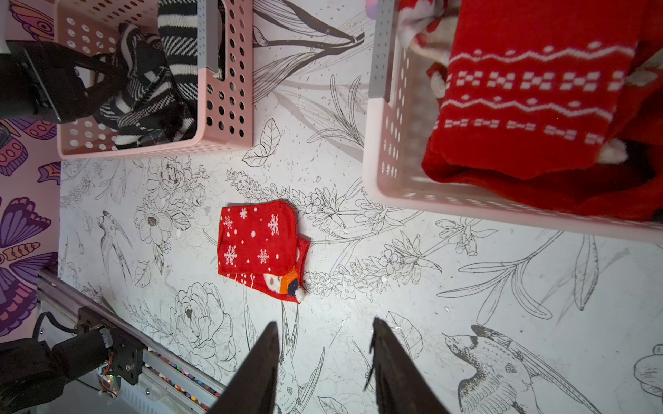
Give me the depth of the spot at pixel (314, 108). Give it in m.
0.262 m

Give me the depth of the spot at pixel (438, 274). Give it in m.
0.217 m

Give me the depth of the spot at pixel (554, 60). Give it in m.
0.122 m

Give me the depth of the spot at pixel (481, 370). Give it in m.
0.205 m

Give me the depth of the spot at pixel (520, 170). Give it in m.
0.139 m

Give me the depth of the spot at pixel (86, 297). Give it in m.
0.474 m

